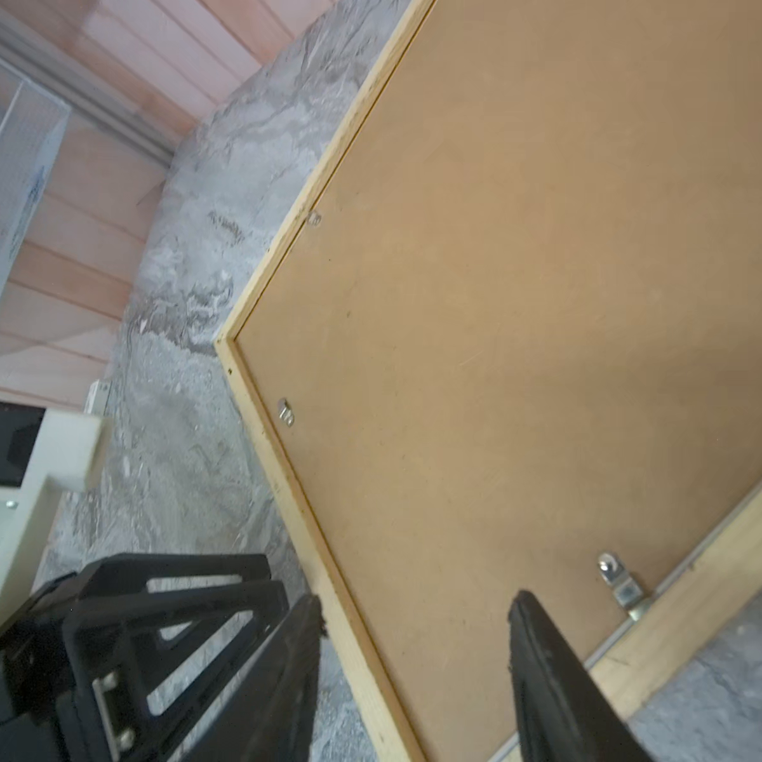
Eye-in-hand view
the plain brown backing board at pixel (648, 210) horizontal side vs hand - right
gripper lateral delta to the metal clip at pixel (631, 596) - 71mm to the right
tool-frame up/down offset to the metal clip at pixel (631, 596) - 33mm down
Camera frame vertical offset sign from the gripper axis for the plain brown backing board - up
